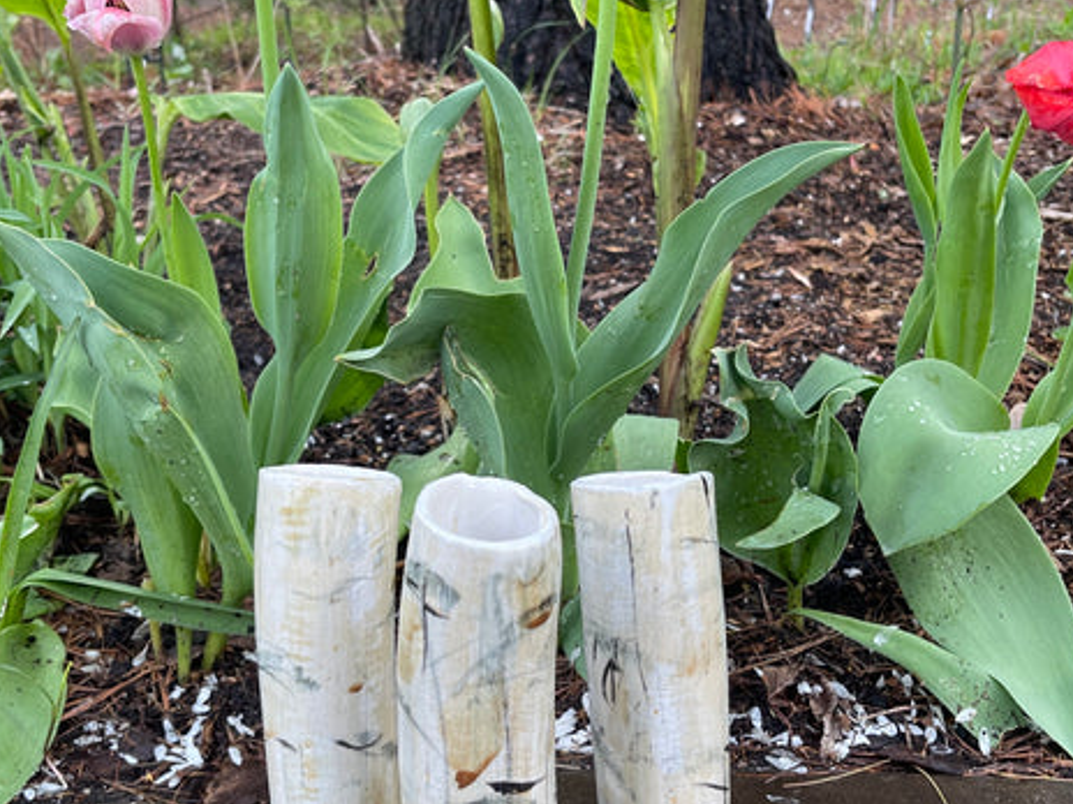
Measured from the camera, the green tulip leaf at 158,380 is 48.9 centimeters away.
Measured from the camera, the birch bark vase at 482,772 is 39.6 centimeters away.
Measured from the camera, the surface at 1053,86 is 54.0 centimeters away.
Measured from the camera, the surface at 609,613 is 43.1 centimeters away.
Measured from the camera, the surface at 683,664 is 43.2 centimeters away.
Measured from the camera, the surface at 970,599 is 51.7 centimeters away.
